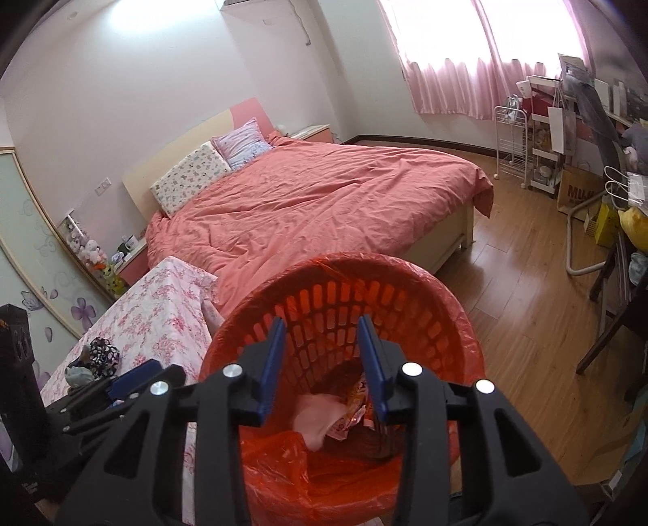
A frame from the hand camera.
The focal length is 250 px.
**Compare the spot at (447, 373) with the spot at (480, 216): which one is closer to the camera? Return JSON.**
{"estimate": "spot at (447, 373)"}

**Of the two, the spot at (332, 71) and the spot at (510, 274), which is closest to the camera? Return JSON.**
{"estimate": "spot at (510, 274)"}

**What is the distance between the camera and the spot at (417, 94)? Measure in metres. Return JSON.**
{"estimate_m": 1.85}

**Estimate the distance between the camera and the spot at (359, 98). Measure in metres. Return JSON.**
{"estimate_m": 2.45}

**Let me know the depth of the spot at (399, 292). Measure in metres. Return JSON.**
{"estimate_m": 0.27}

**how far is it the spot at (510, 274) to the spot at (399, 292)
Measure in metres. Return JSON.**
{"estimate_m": 1.04}

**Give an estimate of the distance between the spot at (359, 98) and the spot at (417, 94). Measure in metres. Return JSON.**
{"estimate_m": 0.84}

